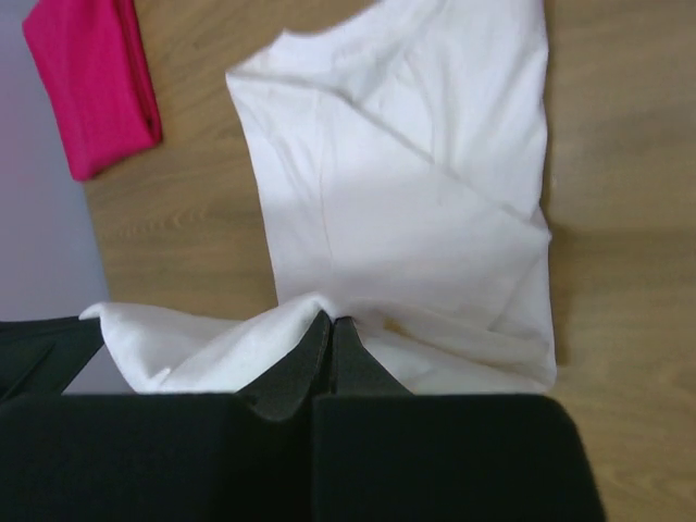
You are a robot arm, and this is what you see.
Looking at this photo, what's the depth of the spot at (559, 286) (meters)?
roughly 0.266 meters

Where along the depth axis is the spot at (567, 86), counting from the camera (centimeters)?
roughly 23.9 centimeters

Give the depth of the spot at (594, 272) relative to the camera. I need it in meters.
roughly 0.252 meters

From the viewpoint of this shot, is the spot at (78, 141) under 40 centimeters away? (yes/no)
no

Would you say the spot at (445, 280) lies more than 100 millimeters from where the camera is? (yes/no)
yes

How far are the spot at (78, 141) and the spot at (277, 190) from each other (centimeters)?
roughly 36.7 centimeters

